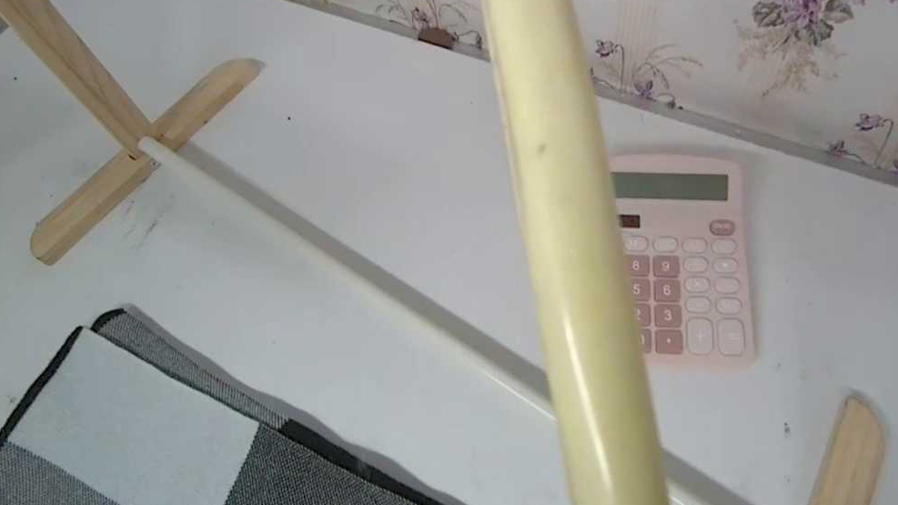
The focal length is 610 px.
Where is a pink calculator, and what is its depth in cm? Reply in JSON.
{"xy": [678, 196], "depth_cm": 46.9}
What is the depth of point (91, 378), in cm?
43.2
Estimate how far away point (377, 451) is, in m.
0.413
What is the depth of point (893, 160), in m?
0.529
